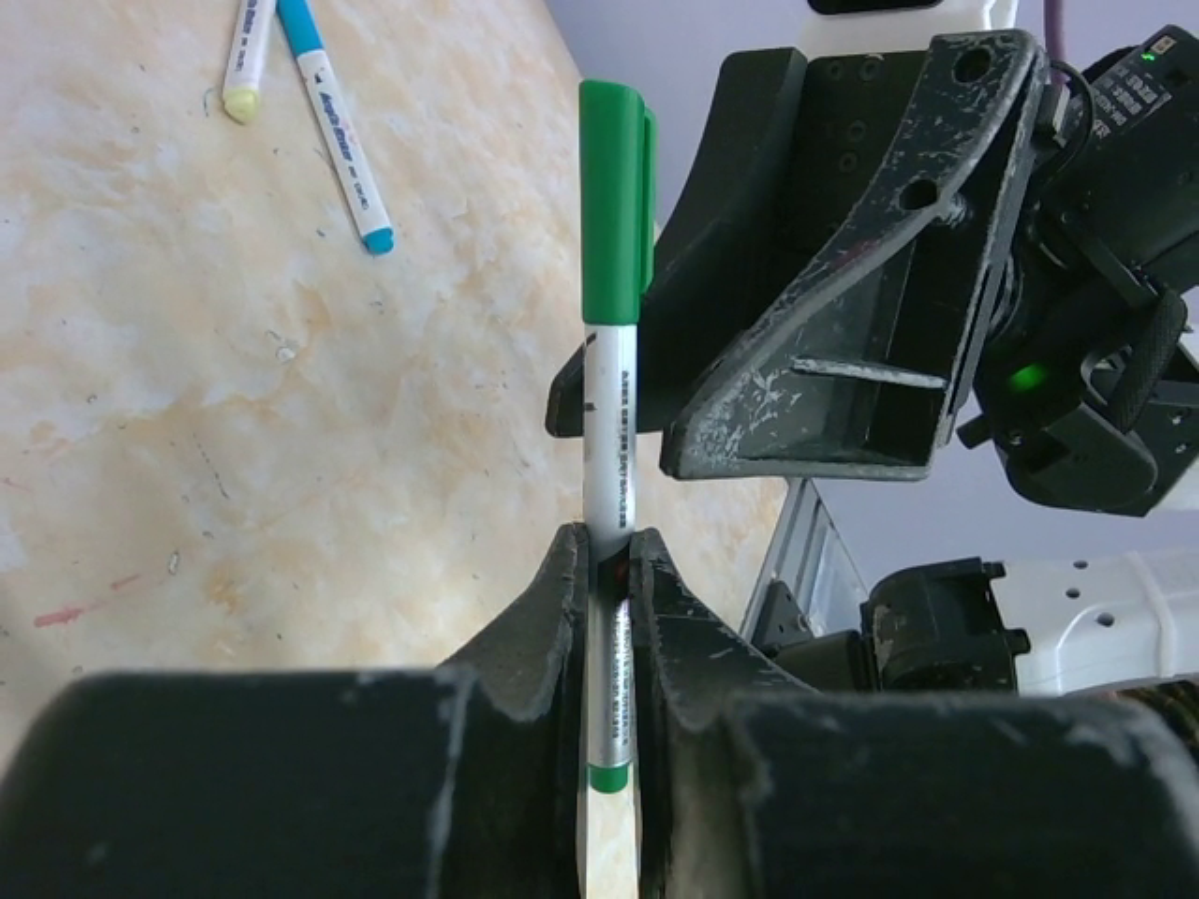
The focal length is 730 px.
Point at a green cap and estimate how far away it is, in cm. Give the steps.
Position in the image: (615, 206)
Edge pixels: (617, 83), (617, 324)
Size in the image = 324 - 83 = 241 px
Actual size ~ 4.1 cm
Depth = focal length * actual size / size in the image = 730 * 4.1 / 241 = 12.4 cm
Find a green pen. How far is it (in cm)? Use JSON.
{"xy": [607, 448], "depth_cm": 13.9}
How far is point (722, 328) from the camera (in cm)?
18.8
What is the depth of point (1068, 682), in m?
0.370
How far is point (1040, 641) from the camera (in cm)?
36.8
